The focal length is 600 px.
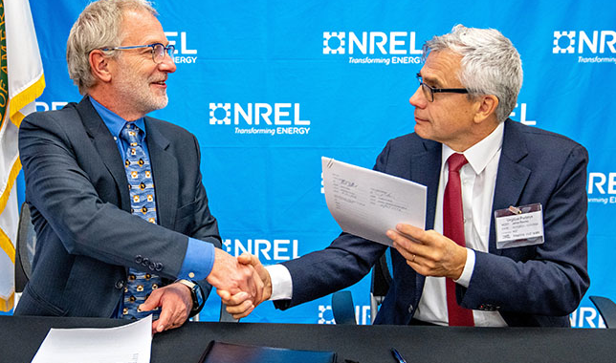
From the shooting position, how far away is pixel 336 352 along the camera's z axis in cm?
153

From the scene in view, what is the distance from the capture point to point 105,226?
179cm

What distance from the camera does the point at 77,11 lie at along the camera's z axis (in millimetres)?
3527

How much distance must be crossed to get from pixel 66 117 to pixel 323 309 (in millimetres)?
2252

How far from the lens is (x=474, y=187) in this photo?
86.9 inches

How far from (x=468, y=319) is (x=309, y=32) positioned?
2.09 meters

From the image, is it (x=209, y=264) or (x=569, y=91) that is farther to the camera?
(x=569, y=91)

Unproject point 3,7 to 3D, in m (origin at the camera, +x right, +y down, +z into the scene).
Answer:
(-1.65, -0.94, 3.13)

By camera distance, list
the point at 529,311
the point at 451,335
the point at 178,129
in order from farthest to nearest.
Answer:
the point at 178,129 → the point at 529,311 → the point at 451,335

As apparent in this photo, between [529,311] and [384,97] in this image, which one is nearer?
[529,311]

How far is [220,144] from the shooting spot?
145 inches

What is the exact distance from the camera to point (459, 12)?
3.58 meters

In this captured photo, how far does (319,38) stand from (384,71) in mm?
434

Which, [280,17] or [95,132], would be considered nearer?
[95,132]

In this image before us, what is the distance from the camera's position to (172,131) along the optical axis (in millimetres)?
2430

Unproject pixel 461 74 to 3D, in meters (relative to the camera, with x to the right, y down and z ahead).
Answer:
(0.54, -0.37, 2.11)

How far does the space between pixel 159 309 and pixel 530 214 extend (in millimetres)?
1295

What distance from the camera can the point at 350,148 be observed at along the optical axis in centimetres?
370

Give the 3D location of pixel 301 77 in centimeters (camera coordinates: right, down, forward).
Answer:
(-4, -63, 363)

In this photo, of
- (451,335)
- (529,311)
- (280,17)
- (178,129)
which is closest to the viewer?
(451,335)

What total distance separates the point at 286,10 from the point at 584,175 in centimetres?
206

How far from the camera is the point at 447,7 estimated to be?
3568 mm

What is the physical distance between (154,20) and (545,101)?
2409 millimetres
